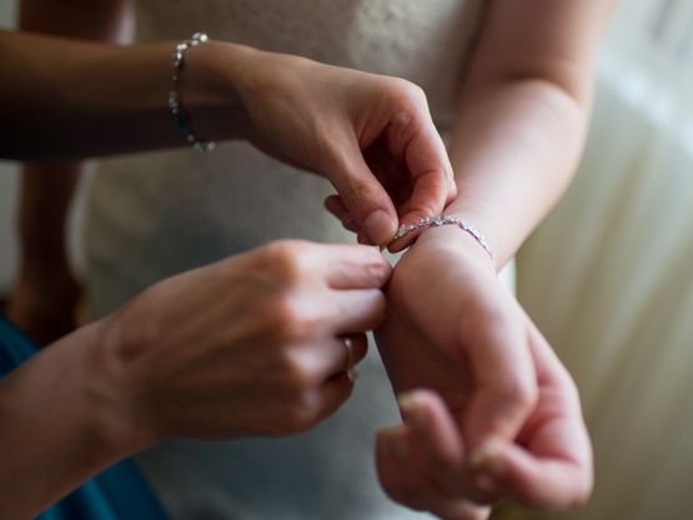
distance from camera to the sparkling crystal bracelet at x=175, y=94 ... 62 cm.
